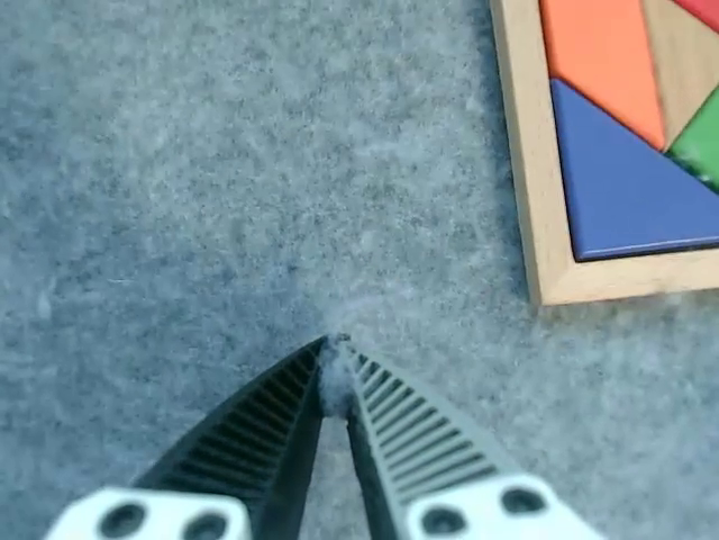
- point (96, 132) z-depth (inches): 5.6
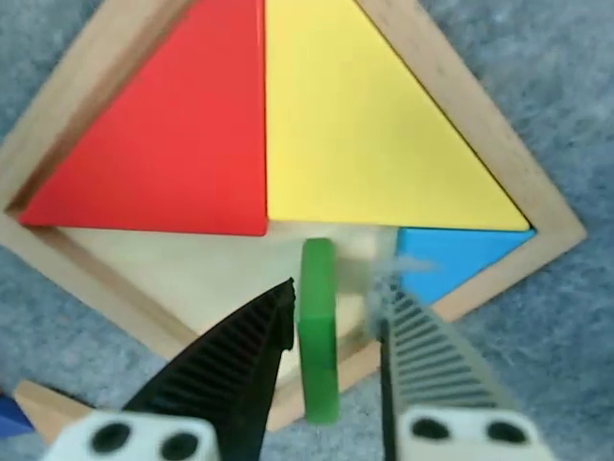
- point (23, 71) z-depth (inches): 4.3
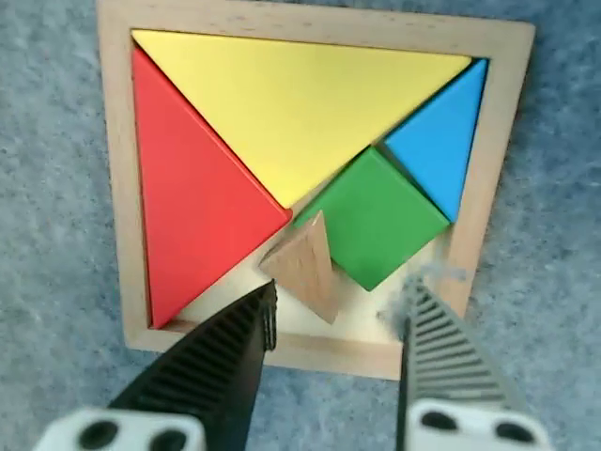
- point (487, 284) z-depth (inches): 5.9
